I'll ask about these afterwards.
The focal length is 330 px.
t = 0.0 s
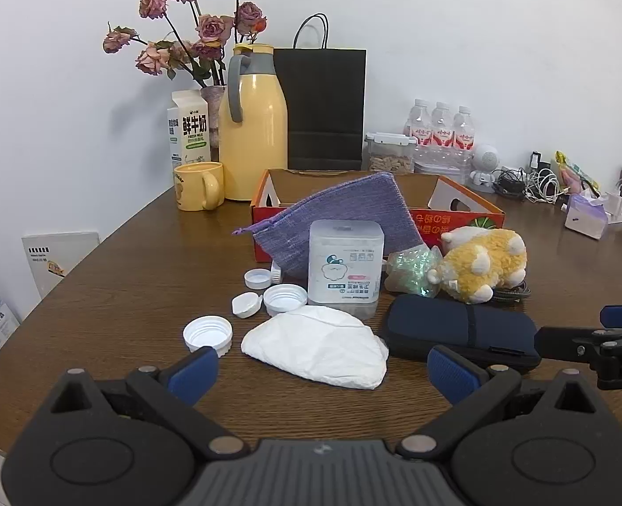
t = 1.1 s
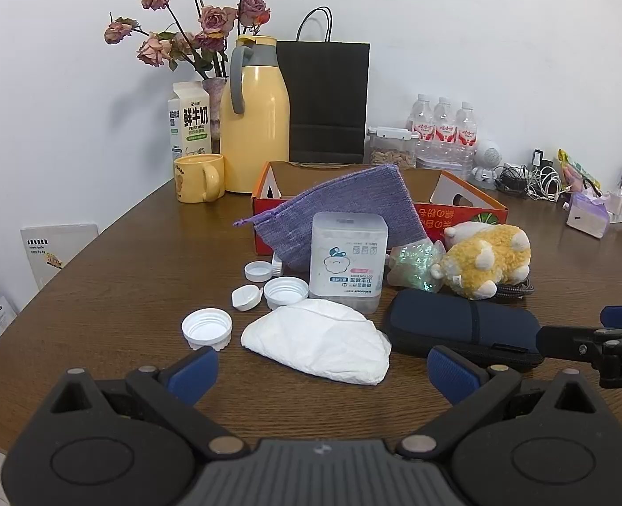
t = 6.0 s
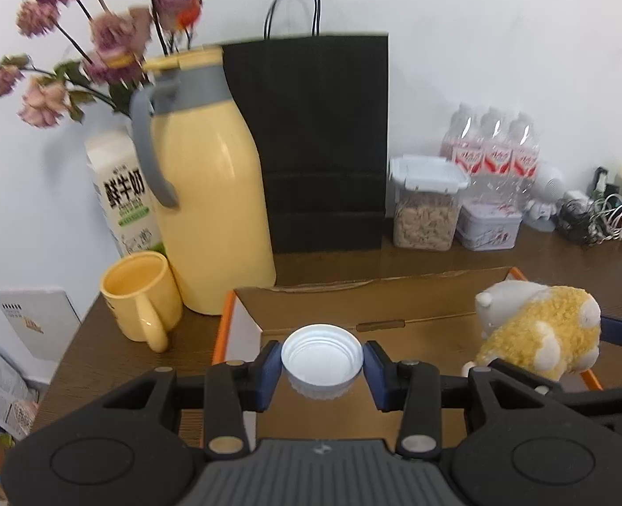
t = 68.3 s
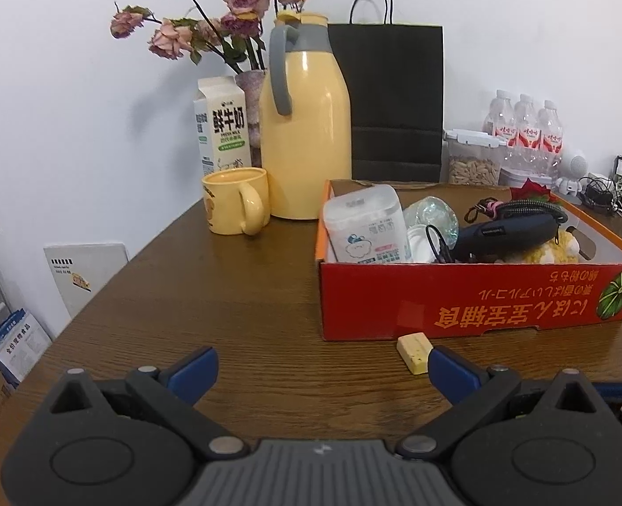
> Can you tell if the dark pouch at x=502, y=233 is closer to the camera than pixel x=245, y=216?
Yes.
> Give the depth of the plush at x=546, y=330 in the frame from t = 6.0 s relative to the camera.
Looks like 150 millimeters.
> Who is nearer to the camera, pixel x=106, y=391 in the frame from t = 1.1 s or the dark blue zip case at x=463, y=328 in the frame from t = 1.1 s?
Pixel x=106, y=391 in the frame from t = 1.1 s is the nearer one.
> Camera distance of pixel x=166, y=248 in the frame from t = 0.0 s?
Close to 441 millimeters.
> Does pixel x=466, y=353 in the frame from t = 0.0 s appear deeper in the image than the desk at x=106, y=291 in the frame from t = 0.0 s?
No.
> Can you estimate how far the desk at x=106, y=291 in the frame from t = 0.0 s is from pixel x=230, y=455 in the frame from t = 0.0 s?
~364 millimeters
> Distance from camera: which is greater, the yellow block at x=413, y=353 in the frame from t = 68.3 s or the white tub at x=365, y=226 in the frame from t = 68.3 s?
The white tub is the more distant one.
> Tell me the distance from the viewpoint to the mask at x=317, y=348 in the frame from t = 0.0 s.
Approximately 249 millimeters.
